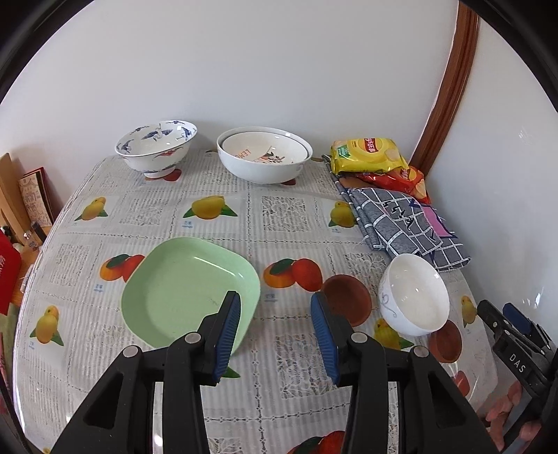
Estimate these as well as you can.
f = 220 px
Under 400 millimetres from the camera, the spot at pixel (x=311, y=244)? True or false?
True.
From this vantage point, how far off is the spot at pixel (x=286, y=320)? [mm] Leave out the unit.
248
Distance from camera to the spot at pixel (x=427, y=268): does it exceed 700 millimetres? True or false?
False.
Hey, which is nearer the camera, the spot at pixel (x=248, y=407) or the spot at pixel (x=270, y=243)?
spot at pixel (x=248, y=407)
